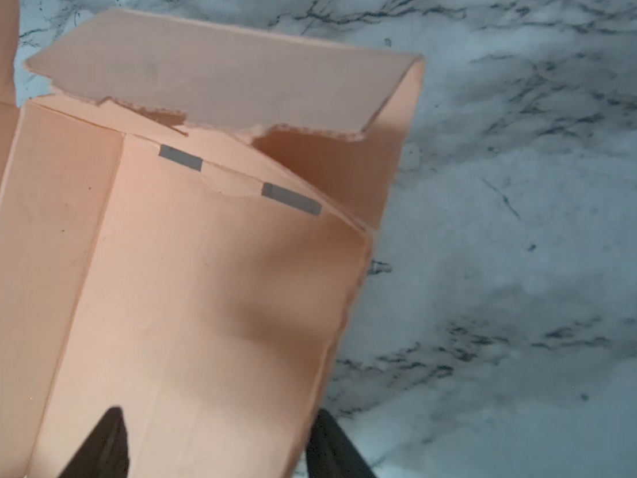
i need the depth for the spot at pixel <58, 368>
Answer: 5.5 inches
Along the viewing direction, how far away is the spot at pixel <561, 107>?
Answer: 4.9 inches
depth from camera for the spot at pixel <17, 117>
Answer: 4.0 inches
Looking at this photo, what's the depth of the spot at pixel <557, 473>?
Answer: 4.6 inches
Along the viewing direction, how far away is the spot at pixel <276, 394>?
Answer: 4.8 inches
